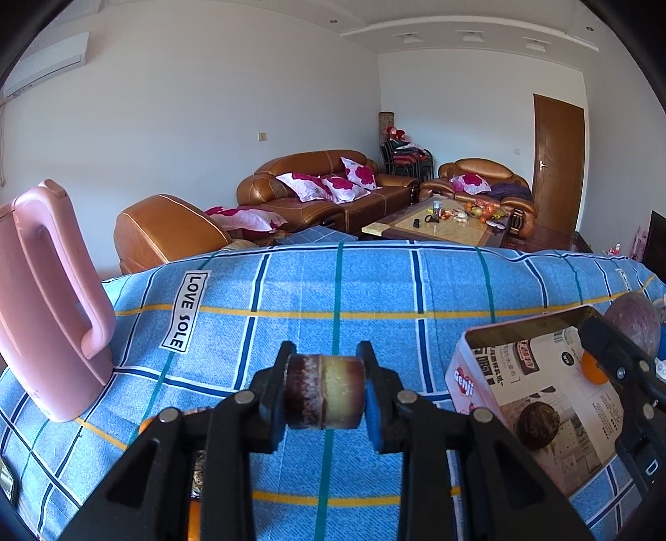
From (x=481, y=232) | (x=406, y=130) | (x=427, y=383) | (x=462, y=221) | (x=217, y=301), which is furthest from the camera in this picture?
(x=406, y=130)

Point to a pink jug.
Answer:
[46,300]

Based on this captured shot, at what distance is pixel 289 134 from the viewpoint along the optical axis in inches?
97.84

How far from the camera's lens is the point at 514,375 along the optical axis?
0.554ft

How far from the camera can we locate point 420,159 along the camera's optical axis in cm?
324.6

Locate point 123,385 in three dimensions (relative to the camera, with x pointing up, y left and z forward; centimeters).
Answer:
(-10.2, 20.3, 18.1)

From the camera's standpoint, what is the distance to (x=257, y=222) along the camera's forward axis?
126.0 cm

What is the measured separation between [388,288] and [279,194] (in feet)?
6.922

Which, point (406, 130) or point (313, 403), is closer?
point (313, 403)

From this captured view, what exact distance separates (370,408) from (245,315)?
0.582ft

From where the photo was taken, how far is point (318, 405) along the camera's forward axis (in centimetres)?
8.8

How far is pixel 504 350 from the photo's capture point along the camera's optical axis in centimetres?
18.6

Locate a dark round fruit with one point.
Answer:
(537, 425)

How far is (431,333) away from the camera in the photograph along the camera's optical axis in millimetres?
215

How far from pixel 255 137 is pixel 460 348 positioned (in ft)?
8.768

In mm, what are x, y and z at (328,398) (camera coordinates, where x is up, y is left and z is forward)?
(-42, -1, 89)

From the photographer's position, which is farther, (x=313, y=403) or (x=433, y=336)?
(x=433, y=336)

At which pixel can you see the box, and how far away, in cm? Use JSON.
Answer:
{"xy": [462, 375], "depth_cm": 15.4}

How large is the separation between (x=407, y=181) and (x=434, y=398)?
11.109 feet

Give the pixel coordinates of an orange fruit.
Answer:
[145, 426]

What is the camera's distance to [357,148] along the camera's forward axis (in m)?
3.408
